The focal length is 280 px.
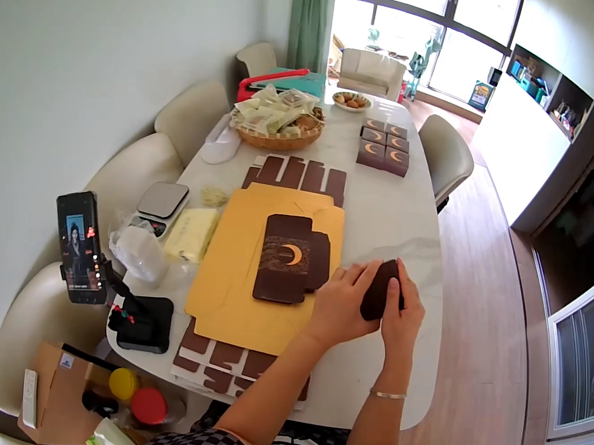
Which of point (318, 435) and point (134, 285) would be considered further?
point (134, 285)

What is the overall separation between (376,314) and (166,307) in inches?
16.00

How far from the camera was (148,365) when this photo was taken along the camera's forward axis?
434 mm

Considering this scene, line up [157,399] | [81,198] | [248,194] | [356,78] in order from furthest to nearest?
[356,78]
[248,194]
[157,399]
[81,198]

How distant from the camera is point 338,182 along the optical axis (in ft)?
2.590

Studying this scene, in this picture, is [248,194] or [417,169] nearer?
[248,194]

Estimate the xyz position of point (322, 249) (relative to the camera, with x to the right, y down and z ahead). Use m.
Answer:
(0.057, 0.059, 0.602)

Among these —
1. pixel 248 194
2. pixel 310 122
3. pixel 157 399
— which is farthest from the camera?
pixel 310 122

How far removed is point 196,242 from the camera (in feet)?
2.018

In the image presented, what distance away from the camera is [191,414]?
61.3cm

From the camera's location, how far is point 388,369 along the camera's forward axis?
14.06 inches

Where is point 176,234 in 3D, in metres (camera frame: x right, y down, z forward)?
(-0.292, 0.025, 0.627)

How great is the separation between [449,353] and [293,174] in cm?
123.1

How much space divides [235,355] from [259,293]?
13.2 centimetres

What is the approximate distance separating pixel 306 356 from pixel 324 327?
5.0 cm

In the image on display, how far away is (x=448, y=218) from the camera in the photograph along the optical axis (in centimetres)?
175.9

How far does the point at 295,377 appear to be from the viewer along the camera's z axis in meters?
0.350

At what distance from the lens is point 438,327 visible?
536 mm

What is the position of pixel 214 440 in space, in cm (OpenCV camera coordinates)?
(-9.8, 26.5, 24.9)

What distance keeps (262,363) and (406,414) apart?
1.017 feet

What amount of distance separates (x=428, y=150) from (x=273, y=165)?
620 millimetres

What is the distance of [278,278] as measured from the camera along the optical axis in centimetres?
54.7

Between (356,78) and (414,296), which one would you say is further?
(356,78)
